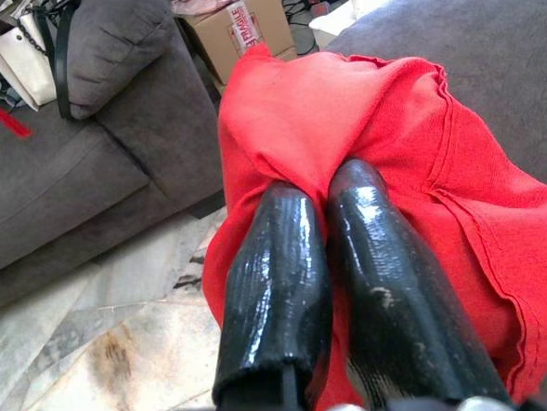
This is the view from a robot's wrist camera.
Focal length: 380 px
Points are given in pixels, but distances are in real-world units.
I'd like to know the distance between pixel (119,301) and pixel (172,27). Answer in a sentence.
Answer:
Pixel (119,301) and pixel (172,27) are 676 mm apart.
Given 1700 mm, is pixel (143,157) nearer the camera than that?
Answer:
Yes
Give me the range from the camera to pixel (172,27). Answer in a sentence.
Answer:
Pixel (172,27) has a depth from the camera of 680 mm.
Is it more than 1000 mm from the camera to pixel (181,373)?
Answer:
No
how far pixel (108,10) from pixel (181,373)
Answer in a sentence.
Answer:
As the crow flies, pixel (108,10) to pixel (181,373) is 715 mm.
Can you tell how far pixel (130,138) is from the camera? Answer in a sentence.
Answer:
The distance from the camera to pixel (130,138) comes out to 791 mm.
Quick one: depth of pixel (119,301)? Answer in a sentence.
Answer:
Looking through the camera, pixel (119,301) is about 975 mm away.
